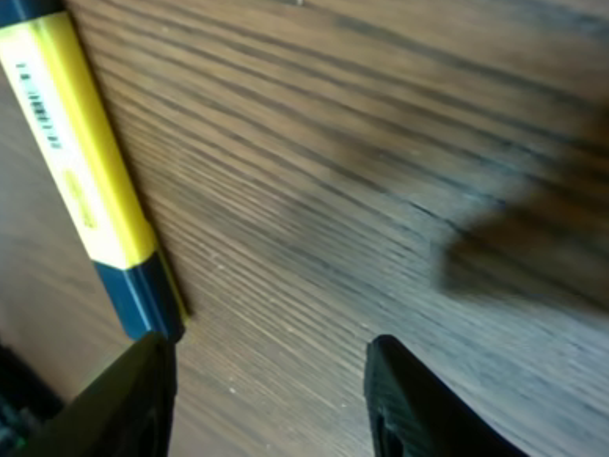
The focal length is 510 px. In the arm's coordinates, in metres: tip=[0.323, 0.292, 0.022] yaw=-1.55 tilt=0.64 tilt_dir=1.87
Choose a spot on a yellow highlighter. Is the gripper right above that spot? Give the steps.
Yellow highlighter: pixel (33, 35)
Going straight down, the gripper lands at: (350, 269)
Gap right in the image ≈ -0.090 m
Gap up in the image ≈ 0.039 m
Image right, in the arm's axes = (cos(yaw), sin(yaw)) = (cos(-1.55), sin(-1.55)) = (0.021, -1.000)
Image up, in the arm's axes = (-sin(yaw), cos(yaw)) = (1.000, 0.021)
Move = gap right × image right + gap up × image up = -0.090 × (0.021, -1.000) + 0.039 × (1.000, 0.021) = (0.037, 0.091) m
Goal = tip + move = (0.323, 0.292) + (0.037, 0.091) = (0.360, 0.383) m
Distance to move = √(0.037² + 0.091²) = 0.098 m
Lined up (within 0.02 m)? 0.098 ≥ 0.02, so no
